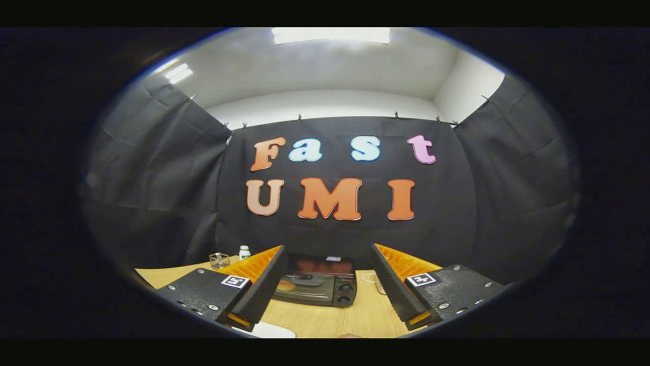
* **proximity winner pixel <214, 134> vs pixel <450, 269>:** pixel <450, 269>
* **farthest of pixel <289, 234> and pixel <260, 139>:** pixel <260, 139>
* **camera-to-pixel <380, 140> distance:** 103.9 centimetres
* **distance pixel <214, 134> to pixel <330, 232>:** 129.4 centimetres
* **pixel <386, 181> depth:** 98.1 centimetres
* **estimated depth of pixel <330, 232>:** 97.6 centimetres
